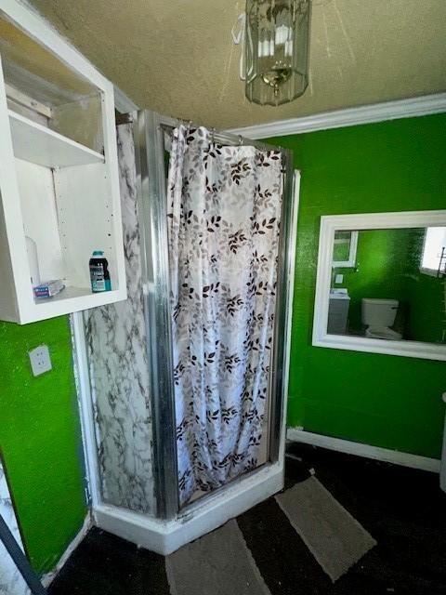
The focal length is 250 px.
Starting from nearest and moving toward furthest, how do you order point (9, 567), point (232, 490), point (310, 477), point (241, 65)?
point (9, 567), point (241, 65), point (232, 490), point (310, 477)

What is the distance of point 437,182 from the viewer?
1.51 metres

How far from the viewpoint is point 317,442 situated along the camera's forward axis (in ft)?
6.49

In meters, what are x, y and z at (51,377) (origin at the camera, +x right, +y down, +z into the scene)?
(-0.76, 0.36, 1.10)

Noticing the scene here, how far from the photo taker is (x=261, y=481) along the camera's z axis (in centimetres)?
149

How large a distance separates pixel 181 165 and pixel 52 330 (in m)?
0.92

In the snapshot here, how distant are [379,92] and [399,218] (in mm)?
717

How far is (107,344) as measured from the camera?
1174mm

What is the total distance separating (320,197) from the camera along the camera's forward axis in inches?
69.1

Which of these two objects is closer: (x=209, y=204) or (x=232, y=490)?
(x=209, y=204)

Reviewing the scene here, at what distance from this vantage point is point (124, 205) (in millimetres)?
1024

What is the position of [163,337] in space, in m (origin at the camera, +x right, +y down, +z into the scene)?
(-0.26, 0.17, 1.08)

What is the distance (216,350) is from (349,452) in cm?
150

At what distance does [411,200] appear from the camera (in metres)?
1.57

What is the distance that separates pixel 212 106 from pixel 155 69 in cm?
41

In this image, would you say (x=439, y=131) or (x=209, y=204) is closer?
(x=209, y=204)

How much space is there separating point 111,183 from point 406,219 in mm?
1706

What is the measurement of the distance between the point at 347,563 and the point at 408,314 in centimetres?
144

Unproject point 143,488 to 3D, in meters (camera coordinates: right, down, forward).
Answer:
(-0.40, 0.95, 1.23)

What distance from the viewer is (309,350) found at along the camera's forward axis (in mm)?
1919

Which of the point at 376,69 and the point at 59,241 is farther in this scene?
the point at 376,69

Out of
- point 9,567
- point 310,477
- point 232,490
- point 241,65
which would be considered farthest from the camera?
point 310,477

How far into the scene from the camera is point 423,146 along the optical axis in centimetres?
152
